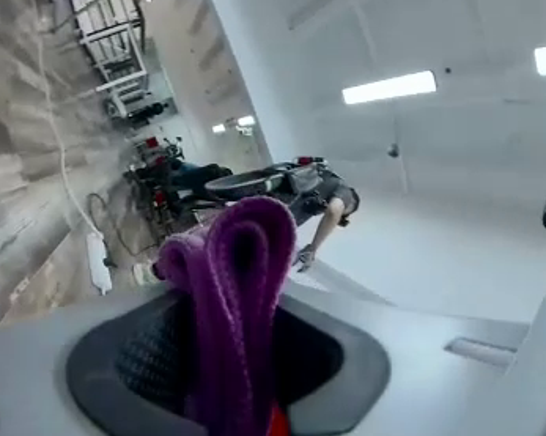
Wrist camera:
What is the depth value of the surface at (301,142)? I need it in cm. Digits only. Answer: 403.6
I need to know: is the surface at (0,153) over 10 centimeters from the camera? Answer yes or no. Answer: Yes
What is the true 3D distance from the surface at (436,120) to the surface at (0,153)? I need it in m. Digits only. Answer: 3.448
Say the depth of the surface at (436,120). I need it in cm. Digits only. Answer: 243.5
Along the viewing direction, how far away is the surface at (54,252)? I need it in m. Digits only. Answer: 0.492
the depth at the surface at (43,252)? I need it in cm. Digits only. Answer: 43.9
